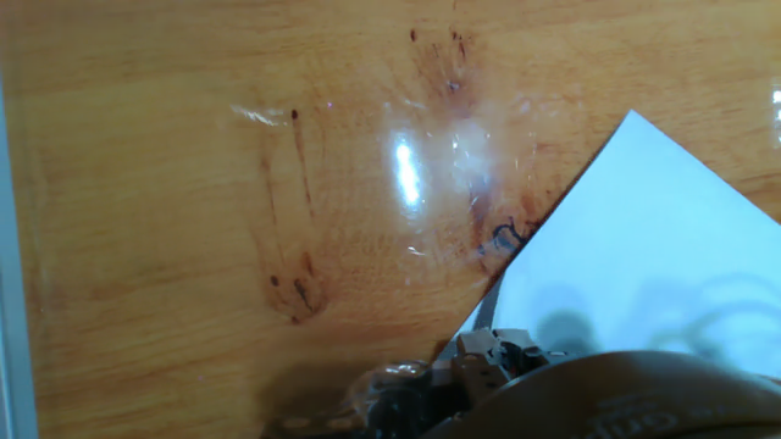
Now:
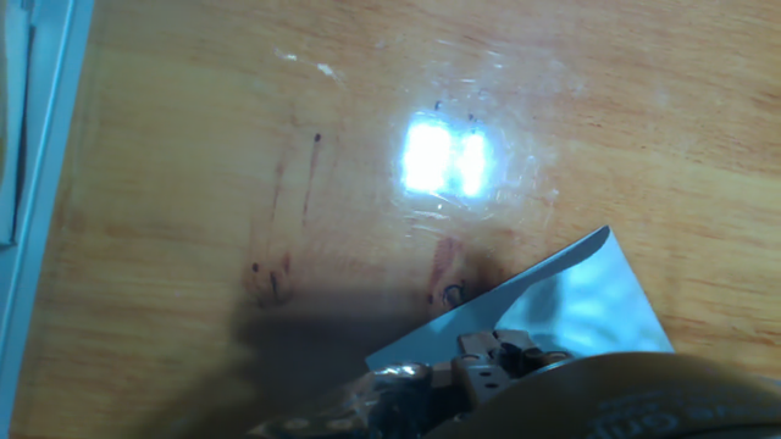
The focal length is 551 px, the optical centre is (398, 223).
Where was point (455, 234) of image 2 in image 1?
[483, 168]
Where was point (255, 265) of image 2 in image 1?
[273, 278]
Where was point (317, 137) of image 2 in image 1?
[294, 114]
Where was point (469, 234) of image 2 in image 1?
[498, 164]
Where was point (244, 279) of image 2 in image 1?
[267, 298]
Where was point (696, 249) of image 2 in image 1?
[748, 96]
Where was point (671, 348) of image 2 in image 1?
[763, 211]
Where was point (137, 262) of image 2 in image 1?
[139, 321]
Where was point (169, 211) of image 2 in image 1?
[156, 251]
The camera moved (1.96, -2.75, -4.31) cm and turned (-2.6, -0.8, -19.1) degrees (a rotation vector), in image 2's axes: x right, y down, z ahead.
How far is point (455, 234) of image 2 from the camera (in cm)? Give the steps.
Same point in image 1: (483, 168)
Lens distortion: small
Without the rotation = (483, 168) rotated by (2.6, 0.8, 19.1) degrees = (509, 175)
Disparity in y = 175 − 234 = -59 px
Pixels from centre = 175 − 223 = -48 px
Depth = (focal length × move down − pixels from centre × move ahead) / disparity = (551 × (-2.75) − (-48) × (-4.31)) / (-59) = (-1515.25 − 206.88) / (-59) = -1722.13 / (-59) = 29.2 cm
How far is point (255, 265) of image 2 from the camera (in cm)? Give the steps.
Same point in image 1: (273, 278)
Lens distortion: small
Without the rotation = (273, 278) rotated by (2.6, 0.8, 19.1) degrees = (274, 211)
Disparity in y = 211 − 265 = -54 px
Pixels from centre = 211 − 223 = -12 px
Depth = (focal length × move down − pixels from centre × move ahead) / disparity = (551 × (-2.75) − (-12) × (-4.31)) / (-54) = (-1515.25 − 51.72) / (-54) = -1566.97 / (-54) = 29.0 cm
